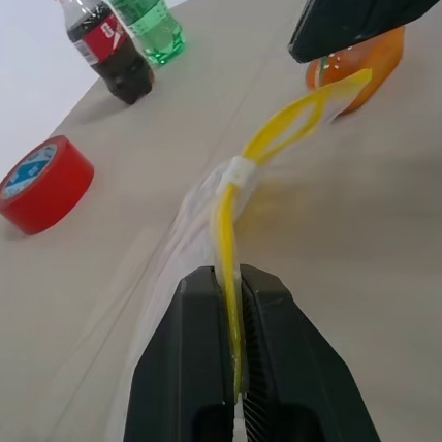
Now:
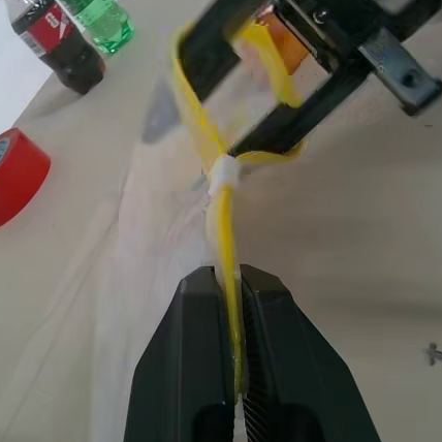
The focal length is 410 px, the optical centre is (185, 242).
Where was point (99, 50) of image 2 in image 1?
[149, 60]
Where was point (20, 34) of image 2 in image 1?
[74, 42]
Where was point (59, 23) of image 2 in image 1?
[114, 33]
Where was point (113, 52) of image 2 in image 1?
[162, 63]
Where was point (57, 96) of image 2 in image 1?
[102, 103]
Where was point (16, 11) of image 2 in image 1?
[72, 19]
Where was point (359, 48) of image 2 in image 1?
moved
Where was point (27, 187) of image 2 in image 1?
[70, 195]
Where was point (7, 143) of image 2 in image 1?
[54, 149]
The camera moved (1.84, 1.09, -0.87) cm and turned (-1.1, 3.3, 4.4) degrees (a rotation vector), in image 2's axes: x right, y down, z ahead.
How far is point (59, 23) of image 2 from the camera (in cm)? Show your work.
Match in image 1: (114, 33)
Lens distortion: too large to triangulate
Depth ≈ 47.5 cm
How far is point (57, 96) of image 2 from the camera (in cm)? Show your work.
Match in image 1: (102, 103)
Lens distortion: small
Without the rotation = (102, 103) rotated by (1.1, -3.3, -4.4) degrees = (65, 100)
Shift in x = 65 - 57 = 8 px, too small to triangulate
Depth ≈ 61.7 cm
